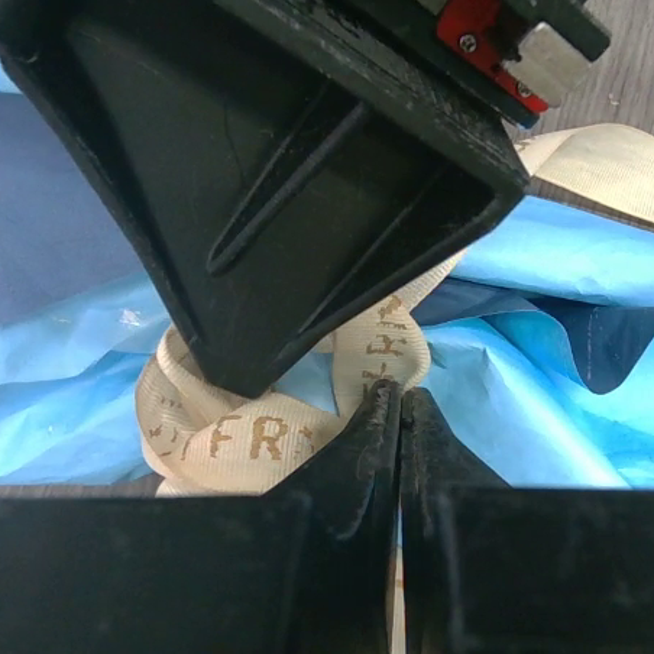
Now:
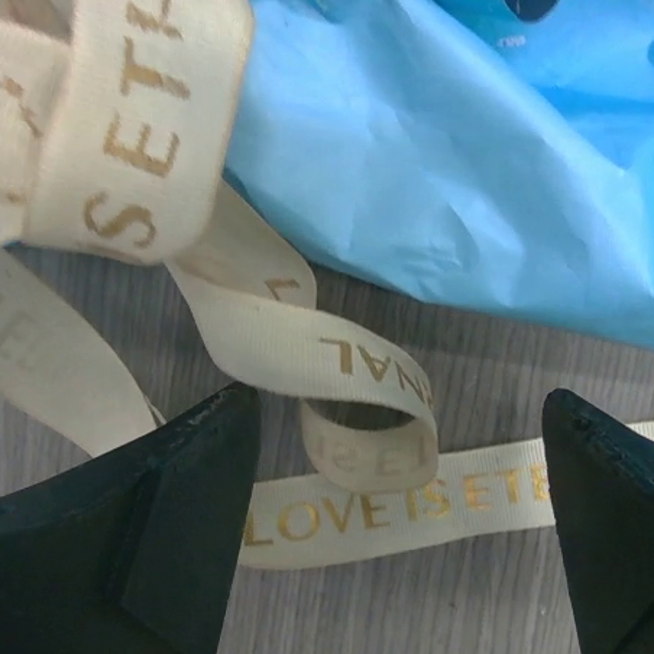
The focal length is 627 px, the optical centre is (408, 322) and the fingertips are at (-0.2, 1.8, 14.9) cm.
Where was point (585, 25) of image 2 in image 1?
[643, 380]
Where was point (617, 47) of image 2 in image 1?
out of view
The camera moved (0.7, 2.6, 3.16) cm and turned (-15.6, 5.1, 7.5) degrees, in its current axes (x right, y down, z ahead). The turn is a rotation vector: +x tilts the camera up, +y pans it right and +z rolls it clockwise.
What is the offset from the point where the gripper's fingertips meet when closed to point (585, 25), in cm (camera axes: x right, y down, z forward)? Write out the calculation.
In image 1: (643, 380)
Lens distortion: small
Without the rotation = (643, 380) rotated by (15.6, -5.1, -7.5) degrees = (579, 182)
Disparity in y = 182 - 25 = 157 px
Pixels from centre = 182 - 322 = -140 px
Depth = (focal length * move down - pixels from centre * move ahead) / disparity = (627 * 2.6 - (-140) * 3.16) / 157 = (1630.2 - (-442.4)) / 157 = 2072.6 / 157 = 13.2 cm
Right of the camera = (x - centre x) * depth / focal length = (585 - 408) * 13.2 / 627 = 3.7 cm
Down from the camera = (y - centre y) * depth / focal length = (25 - 322) * 13.2 / 627 = -6.3 cm
Offset = (right, down, depth) - fingertips = (3.7, -6.3, 13.2) - (-0.2, 1.8, 14.9) = (3.9, -8.1, -1.7) cm
Between the fingers? no
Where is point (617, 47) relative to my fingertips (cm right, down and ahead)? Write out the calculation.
In image 1: out of view, so can't triangulate
Estimated depth: about 13.5 cm
Right of the camera = (x - centre x) * depth / focal length = (617 - 408) * 13.5 / 627 = 4.5 cm
Down from the camera = (y - centre y) * depth / focal length = (47 - 322) * 13.5 / 627 = -5.9 cm
Offset = (right, down, depth) - fingertips = (4.5, -5.9, 13.5) - (-0.2, 1.8, 14.9) = (4.7, -7.7, -1.4) cm
Between the fingers? no
